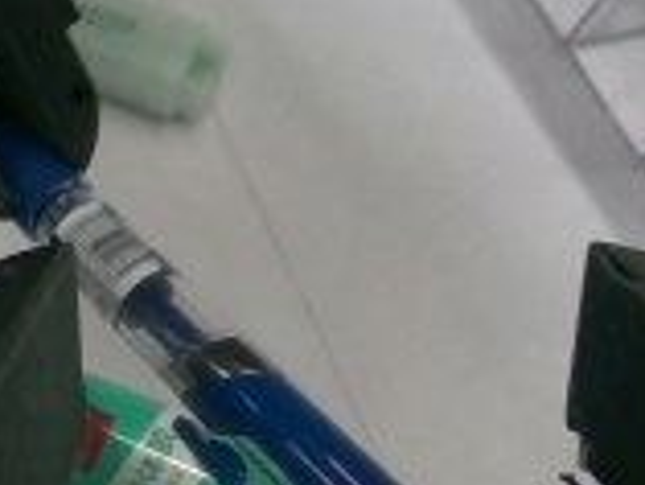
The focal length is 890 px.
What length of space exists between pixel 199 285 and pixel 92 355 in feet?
0.09

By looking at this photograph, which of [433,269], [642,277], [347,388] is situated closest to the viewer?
[642,277]

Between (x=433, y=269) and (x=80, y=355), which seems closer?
(x=80, y=355)

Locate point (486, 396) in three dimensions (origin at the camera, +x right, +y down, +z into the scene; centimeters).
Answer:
(3.6, 3.4, 20.1)

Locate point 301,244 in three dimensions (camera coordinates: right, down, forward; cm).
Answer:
(-0.5, 0.1, 20.5)

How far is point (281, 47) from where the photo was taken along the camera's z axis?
0.764ft

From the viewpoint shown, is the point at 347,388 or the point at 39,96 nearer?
the point at 39,96

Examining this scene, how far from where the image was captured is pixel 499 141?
23.9 centimetres

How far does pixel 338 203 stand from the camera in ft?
0.70

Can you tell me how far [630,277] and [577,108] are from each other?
0.17 meters

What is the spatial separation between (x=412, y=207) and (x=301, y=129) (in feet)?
0.11

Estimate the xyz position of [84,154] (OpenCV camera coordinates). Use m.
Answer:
(-0.036, -0.013, 0.133)

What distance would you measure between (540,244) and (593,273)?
0.13 metres

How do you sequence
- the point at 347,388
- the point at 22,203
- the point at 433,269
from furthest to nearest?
1. the point at 433,269
2. the point at 347,388
3. the point at 22,203

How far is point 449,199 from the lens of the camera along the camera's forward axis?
0.23 meters

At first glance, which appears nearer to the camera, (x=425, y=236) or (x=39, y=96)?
(x=39, y=96)

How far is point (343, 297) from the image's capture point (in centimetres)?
20.2

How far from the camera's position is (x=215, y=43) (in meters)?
0.21

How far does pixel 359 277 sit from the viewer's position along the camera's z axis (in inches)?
8.10

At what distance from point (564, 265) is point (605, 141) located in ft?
0.15

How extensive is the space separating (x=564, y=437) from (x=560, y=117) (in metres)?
0.09

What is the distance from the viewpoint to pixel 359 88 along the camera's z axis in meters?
0.23

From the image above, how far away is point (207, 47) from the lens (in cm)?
20.7
